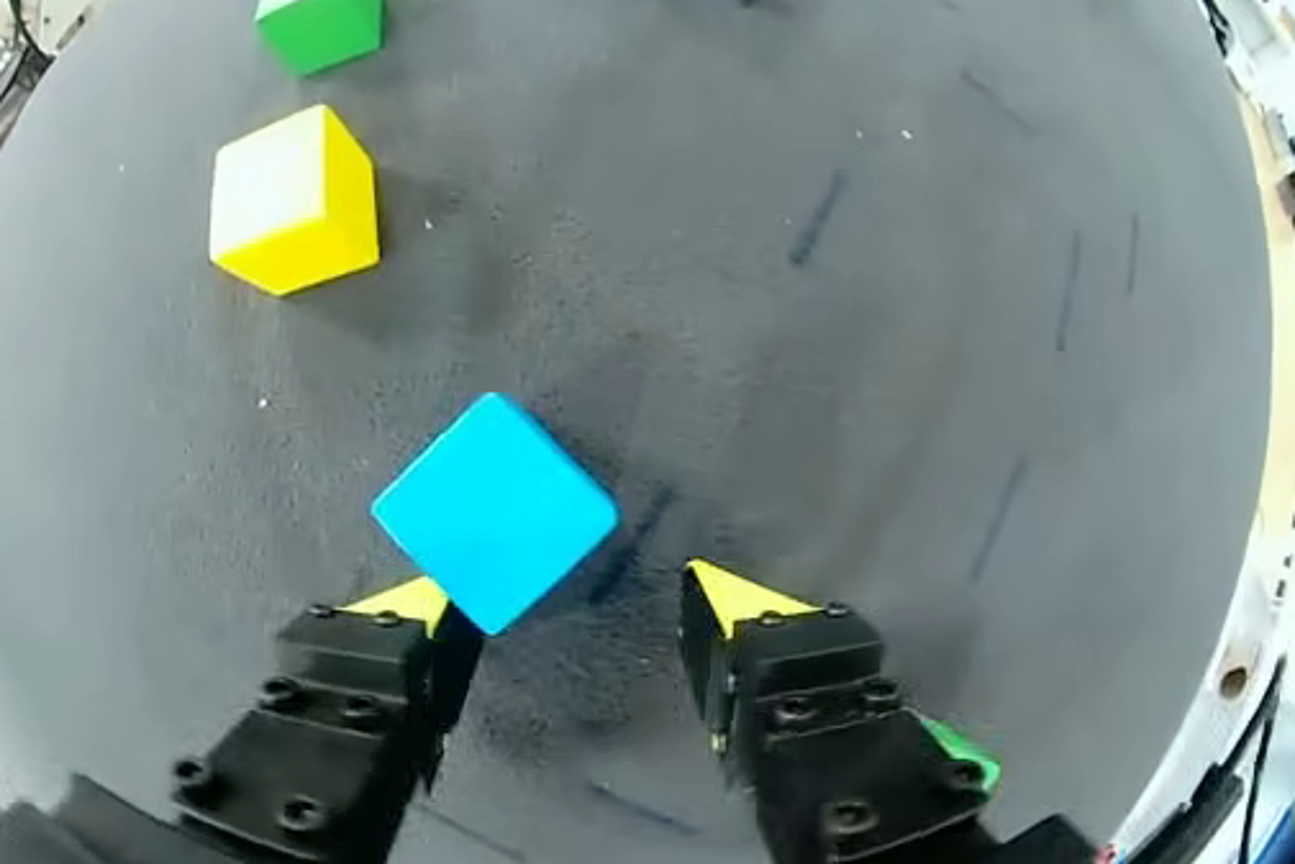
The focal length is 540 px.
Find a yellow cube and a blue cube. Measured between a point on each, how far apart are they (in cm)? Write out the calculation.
Yellow cube: pixel (293, 185), depth ≈ 9.2 cm
Blue cube: pixel (493, 508), depth ≈ 8.2 cm
Difference in the image plane ≈ 7.4 cm
Depth difference = 9.2 - 8.2 = 1.0 cm
Distance = √(difference in the image plane² + depth difference²) = √(7.4² + 1.0²) = 7.5 cm
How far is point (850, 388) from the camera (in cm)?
11.5
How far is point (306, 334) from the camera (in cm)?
11.8
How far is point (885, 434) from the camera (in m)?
0.11
